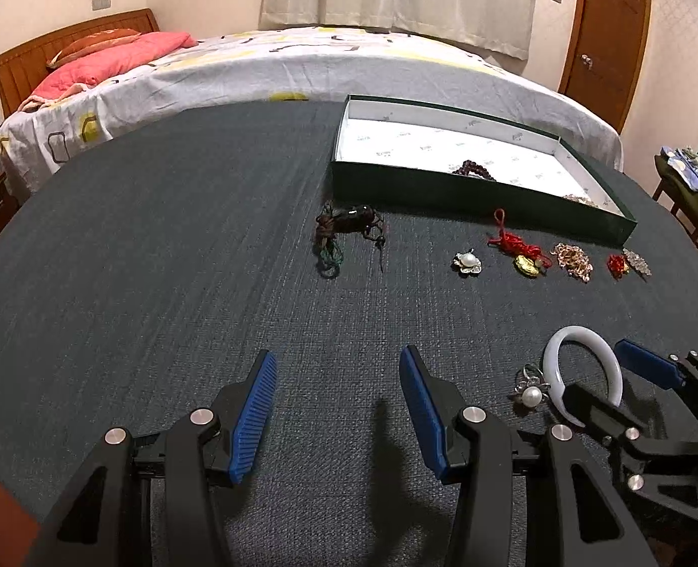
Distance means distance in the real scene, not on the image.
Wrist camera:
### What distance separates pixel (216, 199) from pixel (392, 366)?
~7.9 inches

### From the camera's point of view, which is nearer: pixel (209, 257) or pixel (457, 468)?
Pixel (457, 468)

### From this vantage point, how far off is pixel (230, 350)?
~6.0 inches

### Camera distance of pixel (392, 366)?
~6.1 inches

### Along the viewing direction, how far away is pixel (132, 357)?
~5.6 inches

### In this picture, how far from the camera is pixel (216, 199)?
~9.6 inches

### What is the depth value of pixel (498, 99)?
~19.6 inches

